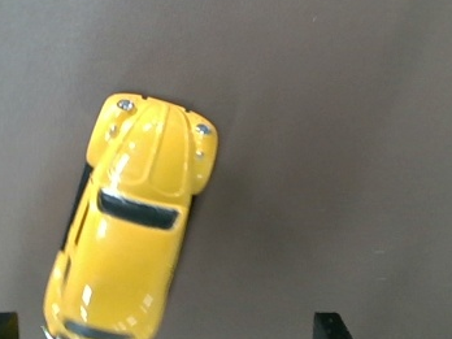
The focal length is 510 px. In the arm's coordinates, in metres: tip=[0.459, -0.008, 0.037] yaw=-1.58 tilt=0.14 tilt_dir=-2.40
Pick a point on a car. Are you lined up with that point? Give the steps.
Car: pixel (130, 230)
Spot straight below the gripper: (165, 292)
Offset right in the picture ≈ -0.011 m
Offset up in the picture ≈ 0.026 m
Picture right, in the arm's axes = (cos(yaw), sin(yaw)) = (cos(-1.58), sin(-1.58)) = (-0.009, -1.000)
Picture up, in the arm's axes = (-sin(yaw), cos(yaw)) = (1.000, -0.009)
Move = offset right · picture right + offset up · picture up = -0.011 · (-0.009, -1.000) + 0.026 · (1.000, -0.009) = (0.026, 0.011) m
Goal = tip + move = (0.459, -0.008) + (0.026, 0.011) = (0.485, 0.003) m
Distance to move = √(0.026² + 0.011²) = 0.028 m
Lined up (within 0.02 m)? 0.028 ≥ 0.02, so no
